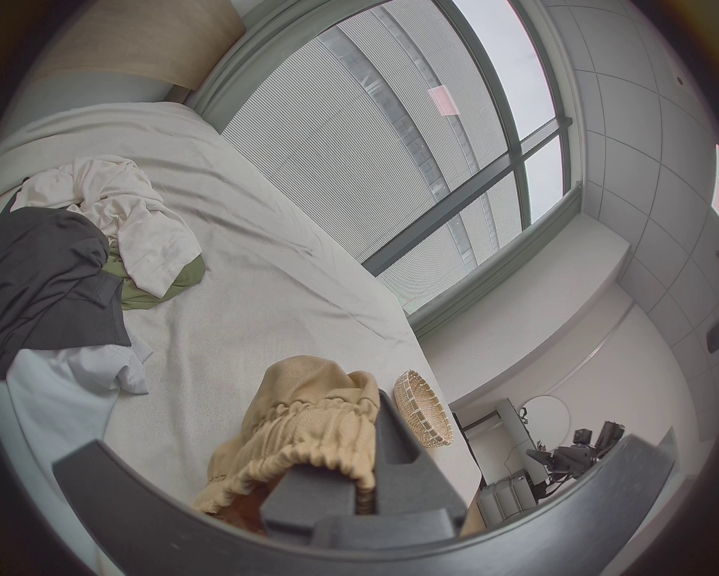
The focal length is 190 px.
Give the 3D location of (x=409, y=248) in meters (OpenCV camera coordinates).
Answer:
(0.378, -0.303, 1.423)

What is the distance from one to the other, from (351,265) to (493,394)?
2.29 metres

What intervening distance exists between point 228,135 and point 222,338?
1.14m

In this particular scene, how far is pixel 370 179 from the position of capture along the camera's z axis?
1.15 m

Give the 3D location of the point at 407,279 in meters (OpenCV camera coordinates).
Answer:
(0.421, -0.078, 1.637)

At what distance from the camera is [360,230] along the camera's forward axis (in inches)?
54.08

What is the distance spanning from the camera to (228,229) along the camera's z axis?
1.329ft

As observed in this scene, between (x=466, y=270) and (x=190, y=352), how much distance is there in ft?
6.68

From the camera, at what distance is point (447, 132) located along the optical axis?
1.03 m

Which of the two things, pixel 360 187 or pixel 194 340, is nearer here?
pixel 194 340

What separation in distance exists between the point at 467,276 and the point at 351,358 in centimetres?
161.3

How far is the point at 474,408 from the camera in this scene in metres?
1.90

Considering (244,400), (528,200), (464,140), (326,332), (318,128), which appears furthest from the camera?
(528,200)

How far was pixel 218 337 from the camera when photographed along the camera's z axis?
0.25m

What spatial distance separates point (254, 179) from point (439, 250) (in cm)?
139.0

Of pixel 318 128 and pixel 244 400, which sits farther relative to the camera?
pixel 318 128

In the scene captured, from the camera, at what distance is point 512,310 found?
1646 mm

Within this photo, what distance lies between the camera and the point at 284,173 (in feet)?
3.24

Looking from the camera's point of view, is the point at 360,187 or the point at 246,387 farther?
the point at 360,187

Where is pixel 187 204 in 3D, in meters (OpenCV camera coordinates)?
(-0.377, -0.184, 0.318)

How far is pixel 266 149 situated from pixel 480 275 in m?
1.95

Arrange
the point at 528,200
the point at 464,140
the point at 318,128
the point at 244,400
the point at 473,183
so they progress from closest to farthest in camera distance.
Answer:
the point at 244,400
the point at 318,128
the point at 464,140
the point at 473,183
the point at 528,200

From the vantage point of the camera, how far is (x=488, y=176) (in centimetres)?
119.8
